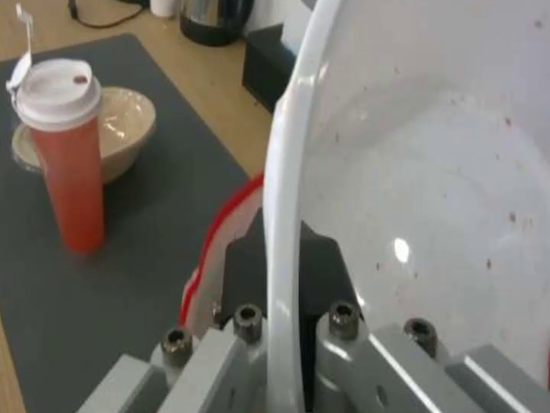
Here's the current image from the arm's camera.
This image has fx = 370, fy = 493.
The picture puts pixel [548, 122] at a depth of 18.9 centimeters.
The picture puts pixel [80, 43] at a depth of 79.9 centimeters.
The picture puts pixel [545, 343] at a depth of 18.4 centimeters.
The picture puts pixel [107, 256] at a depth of 50.6 centimeters.
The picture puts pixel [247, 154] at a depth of 69.9 centimeters.
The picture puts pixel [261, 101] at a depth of 80.2 centimeters.
